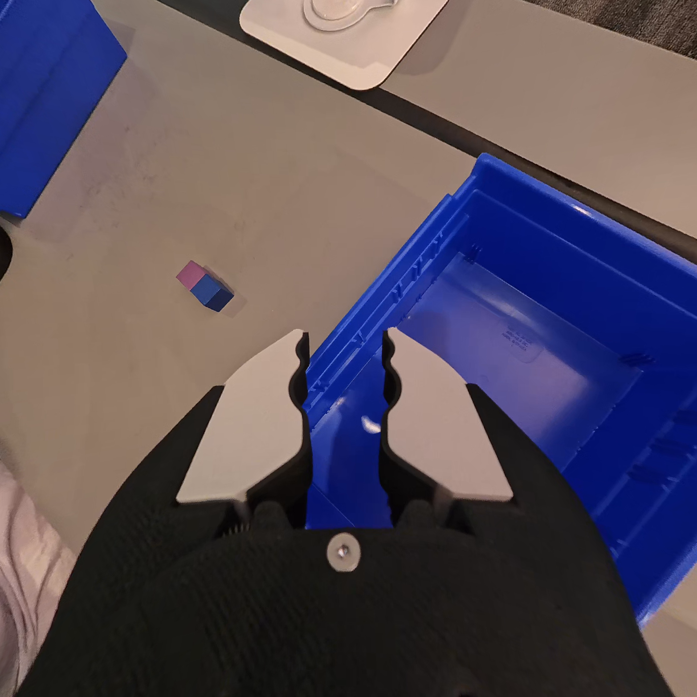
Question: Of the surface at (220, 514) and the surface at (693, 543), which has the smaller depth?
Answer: The surface at (220, 514)

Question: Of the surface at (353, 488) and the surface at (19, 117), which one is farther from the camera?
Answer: The surface at (19, 117)

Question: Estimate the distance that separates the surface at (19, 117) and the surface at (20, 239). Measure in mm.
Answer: ~142 mm

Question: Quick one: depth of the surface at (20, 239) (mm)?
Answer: ~387 mm

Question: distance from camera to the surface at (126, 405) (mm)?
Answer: ~324 mm

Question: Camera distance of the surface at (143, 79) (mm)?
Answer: ~391 mm

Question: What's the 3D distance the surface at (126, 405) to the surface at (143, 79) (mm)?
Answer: ~429 mm

